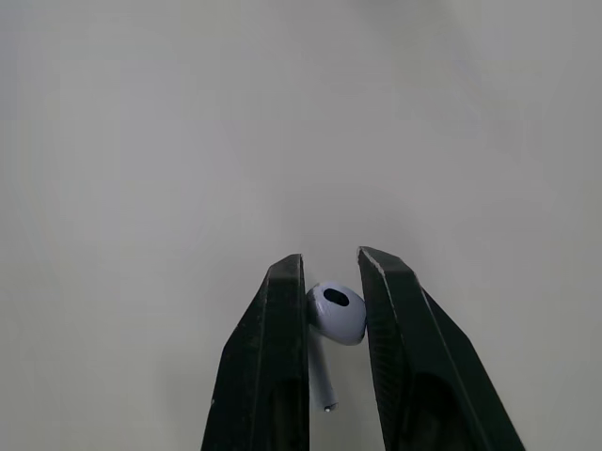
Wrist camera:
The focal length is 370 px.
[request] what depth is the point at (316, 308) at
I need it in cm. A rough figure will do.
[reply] That's 8 cm.
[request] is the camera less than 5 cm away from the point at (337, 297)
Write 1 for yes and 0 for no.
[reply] 0
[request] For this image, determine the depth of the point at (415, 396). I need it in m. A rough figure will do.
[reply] Somewhere near 0.06 m.
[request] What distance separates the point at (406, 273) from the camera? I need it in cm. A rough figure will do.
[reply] Roughly 8 cm.
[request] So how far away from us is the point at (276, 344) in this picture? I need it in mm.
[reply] Estimated at 66 mm.
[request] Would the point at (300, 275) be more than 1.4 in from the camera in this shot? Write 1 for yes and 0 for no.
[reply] 1
